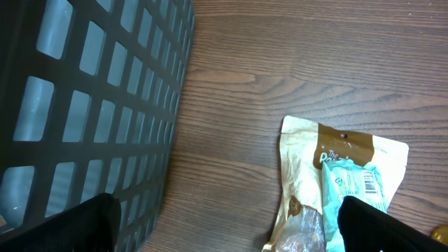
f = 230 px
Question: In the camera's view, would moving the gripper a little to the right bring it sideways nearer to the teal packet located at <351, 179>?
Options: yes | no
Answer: yes

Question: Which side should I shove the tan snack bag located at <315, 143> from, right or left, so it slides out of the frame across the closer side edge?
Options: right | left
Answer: left

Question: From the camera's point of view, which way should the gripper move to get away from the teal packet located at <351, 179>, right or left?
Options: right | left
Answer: left

